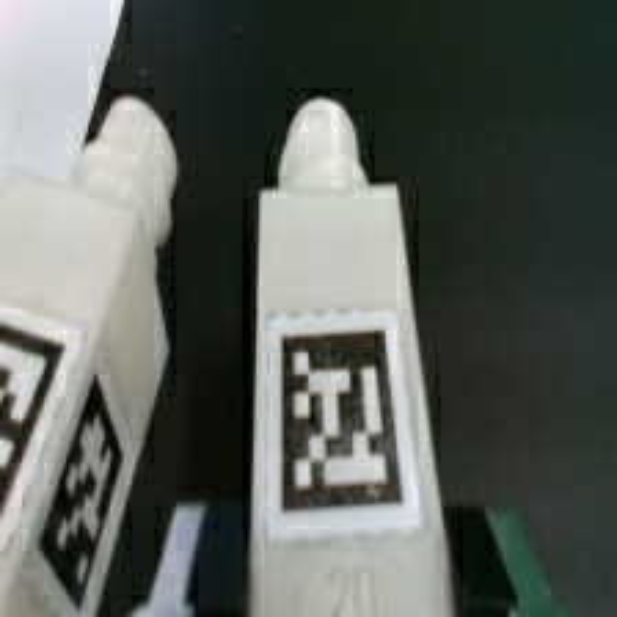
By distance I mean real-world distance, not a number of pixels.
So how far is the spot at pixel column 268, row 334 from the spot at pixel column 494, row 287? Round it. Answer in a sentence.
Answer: A straight line from the spot at pixel column 268, row 334 to the spot at pixel column 494, row 287 would be 8 cm long.
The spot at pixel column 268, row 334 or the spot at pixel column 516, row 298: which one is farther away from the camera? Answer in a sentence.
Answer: As for the spot at pixel column 268, row 334 and the spot at pixel column 516, row 298, the farther away is the spot at pixel column 516, row 298.
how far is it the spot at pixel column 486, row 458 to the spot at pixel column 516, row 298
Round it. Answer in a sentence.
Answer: Measured point to point, the spot at pixel column 486, row 458 and the spot at pixel column 516, row 298 are 3 cm apart.
